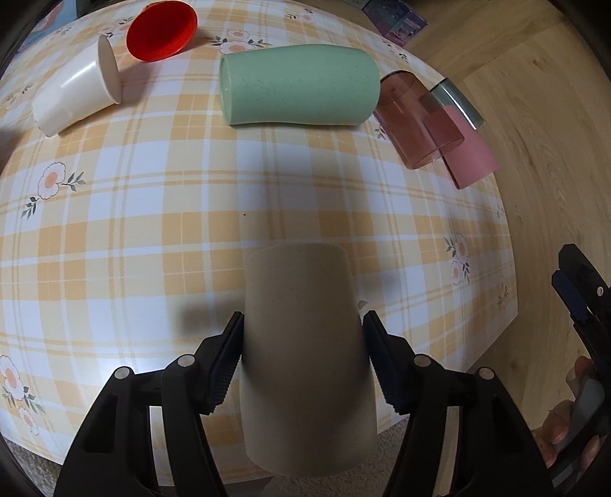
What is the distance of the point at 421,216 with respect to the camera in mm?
214

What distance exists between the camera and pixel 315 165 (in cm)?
17.2

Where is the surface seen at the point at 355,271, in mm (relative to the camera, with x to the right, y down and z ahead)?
(38, 13, 170)

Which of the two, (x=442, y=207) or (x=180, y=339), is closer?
(x=180, y=339)

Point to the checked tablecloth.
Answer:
[153,229]

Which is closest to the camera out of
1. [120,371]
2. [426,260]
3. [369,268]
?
[120,371]

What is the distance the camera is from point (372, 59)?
0.405ft

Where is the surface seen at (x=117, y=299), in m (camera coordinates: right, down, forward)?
(-0.109, 0.026, 0.104)

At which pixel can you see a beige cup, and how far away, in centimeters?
[306, 356], 7.9 centimeters

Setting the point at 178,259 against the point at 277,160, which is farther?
the point at 277,160

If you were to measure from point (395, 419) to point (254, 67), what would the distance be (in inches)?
11.47

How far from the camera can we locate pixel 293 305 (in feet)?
0.30

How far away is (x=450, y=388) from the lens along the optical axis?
0.197ft

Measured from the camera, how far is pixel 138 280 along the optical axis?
111 millimetres

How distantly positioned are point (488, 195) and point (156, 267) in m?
0.49

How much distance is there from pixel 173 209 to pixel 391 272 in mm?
168

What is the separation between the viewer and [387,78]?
0.559 feet

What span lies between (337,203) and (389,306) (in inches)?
3.60

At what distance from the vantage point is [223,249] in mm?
135
